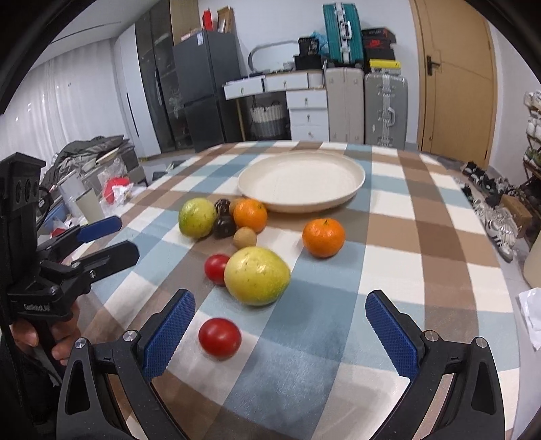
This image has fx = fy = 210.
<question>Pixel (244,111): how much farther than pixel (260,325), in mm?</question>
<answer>1992 mm</answer>
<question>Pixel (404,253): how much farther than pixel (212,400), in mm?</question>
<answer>98 mm</answer>
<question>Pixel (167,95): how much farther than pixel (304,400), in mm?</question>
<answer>2036 mm</answer>
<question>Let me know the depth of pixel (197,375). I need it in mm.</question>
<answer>142 mm</answer>
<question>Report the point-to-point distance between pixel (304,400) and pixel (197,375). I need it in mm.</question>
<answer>94 mm</answer>
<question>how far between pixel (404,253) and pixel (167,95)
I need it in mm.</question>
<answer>3302 mm</answer>
